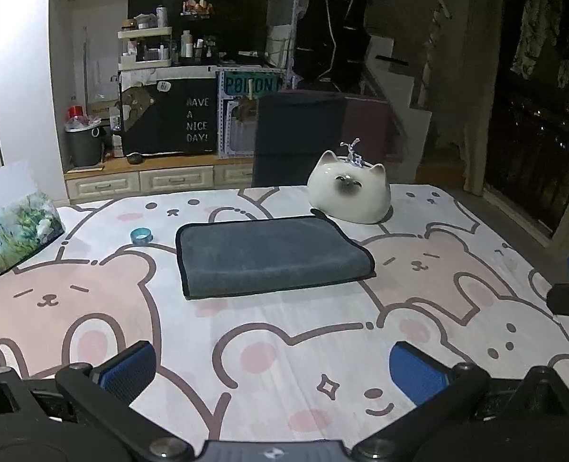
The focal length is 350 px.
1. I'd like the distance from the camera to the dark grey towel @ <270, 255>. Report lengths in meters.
About 0.569 m
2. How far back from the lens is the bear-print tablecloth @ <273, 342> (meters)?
About 0.432 m
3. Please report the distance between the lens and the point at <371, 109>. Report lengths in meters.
About 2.079 m
